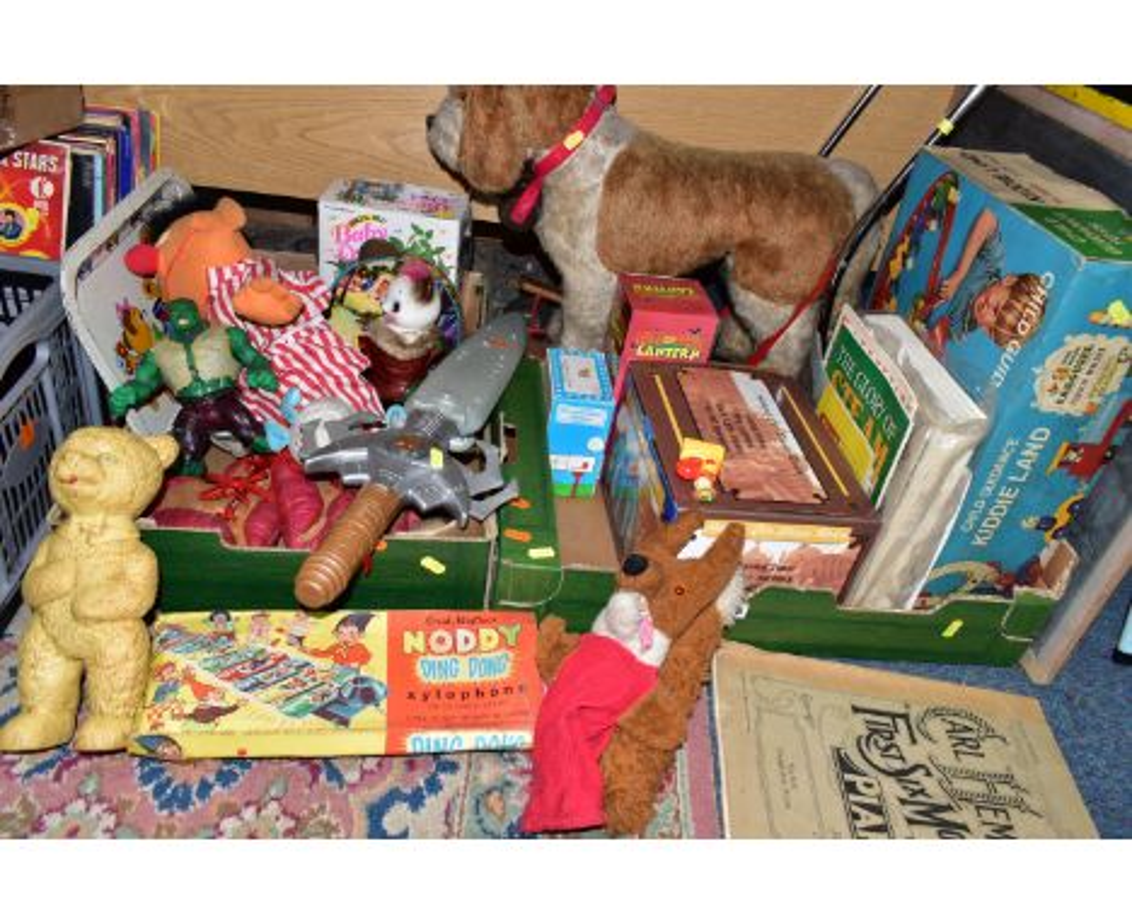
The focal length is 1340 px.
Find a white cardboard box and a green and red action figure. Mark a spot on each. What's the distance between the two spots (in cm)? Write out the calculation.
White cardboard box: pixel (395, 223), depth ≈ 140.3 cm
Green and red action figure: pixel (199, 383), depth ≈ 121.9 cm
Difference across the image ≈ 23.6 cm
Depth difference = 140.3 - 121.9 = 18.4 cm
Total distance = √(difference across the image² + depth difference²) = √(23.6² + 18.4²) = 29.9 cm
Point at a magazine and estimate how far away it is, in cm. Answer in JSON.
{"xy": [884, 753], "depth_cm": 117.1}
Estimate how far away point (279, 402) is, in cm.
128.0
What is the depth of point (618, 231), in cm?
134.9
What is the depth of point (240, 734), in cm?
108.5
